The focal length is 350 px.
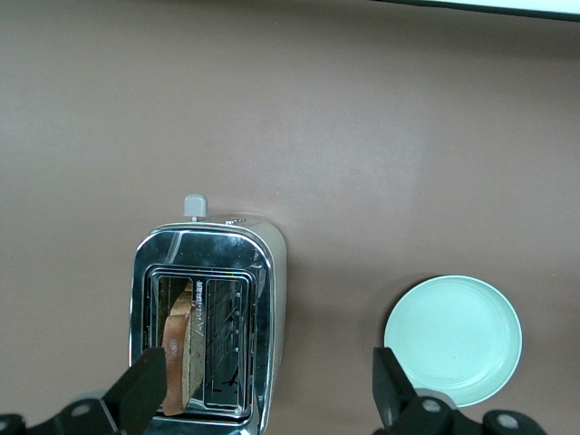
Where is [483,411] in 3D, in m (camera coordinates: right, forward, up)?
(0.295, 0.538, -0.295)

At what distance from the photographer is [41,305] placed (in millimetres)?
568

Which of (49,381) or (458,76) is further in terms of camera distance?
(49,381)

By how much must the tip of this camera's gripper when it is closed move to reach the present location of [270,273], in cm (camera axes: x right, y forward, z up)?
(-1.3, 19.7, 0.9)

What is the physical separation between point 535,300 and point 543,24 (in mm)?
404

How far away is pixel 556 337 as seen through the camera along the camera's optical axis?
52.5 centimetres

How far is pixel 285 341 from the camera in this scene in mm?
549

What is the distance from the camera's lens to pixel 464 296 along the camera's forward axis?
52.3 centimetres

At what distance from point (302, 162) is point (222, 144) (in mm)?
125

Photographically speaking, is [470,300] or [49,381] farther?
[49,381]

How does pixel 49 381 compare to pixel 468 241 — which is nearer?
pixel 468 241

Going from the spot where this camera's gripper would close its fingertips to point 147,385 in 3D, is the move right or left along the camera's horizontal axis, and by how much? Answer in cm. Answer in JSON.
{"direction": "left", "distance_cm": 4.4}

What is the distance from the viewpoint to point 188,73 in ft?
1.752

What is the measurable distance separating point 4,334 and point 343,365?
0.555m

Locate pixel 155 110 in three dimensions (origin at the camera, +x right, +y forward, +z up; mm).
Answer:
(-213, 540, 172)

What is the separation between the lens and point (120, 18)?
535 millimetres

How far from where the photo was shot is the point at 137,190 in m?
0.549

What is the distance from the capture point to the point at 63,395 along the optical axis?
1.887 ft

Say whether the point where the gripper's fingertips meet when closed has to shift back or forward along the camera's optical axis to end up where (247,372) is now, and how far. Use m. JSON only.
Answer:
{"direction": "forward", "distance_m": 0.203}

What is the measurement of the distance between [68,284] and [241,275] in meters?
0.376

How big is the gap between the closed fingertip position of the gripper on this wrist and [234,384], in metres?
0.258

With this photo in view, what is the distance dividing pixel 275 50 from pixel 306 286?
362mm

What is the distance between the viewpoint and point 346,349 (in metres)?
0.544

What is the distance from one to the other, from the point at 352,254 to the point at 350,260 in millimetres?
10

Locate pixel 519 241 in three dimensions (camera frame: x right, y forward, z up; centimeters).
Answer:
(33.9, 52.0, -3.0)
